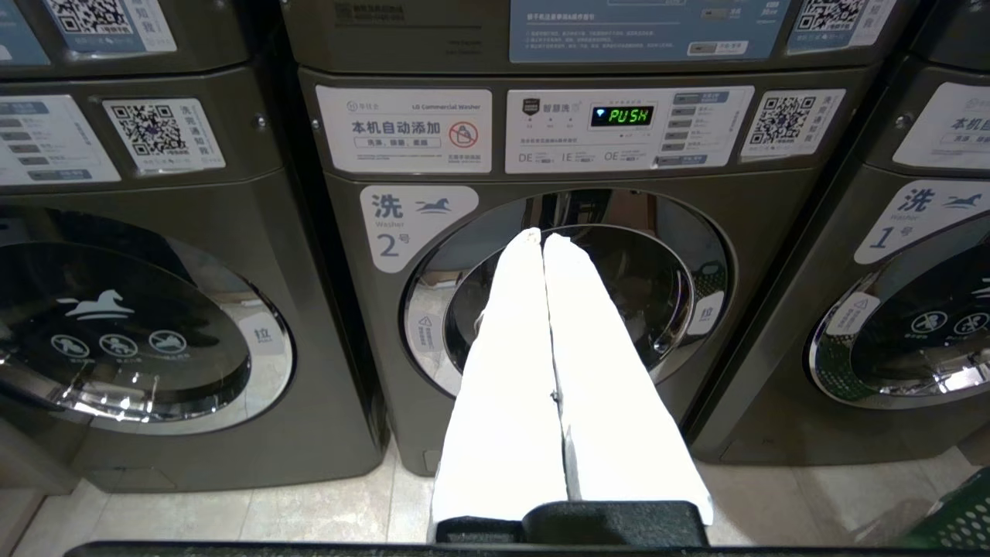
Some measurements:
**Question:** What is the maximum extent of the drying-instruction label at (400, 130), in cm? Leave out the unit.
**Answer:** 18.9

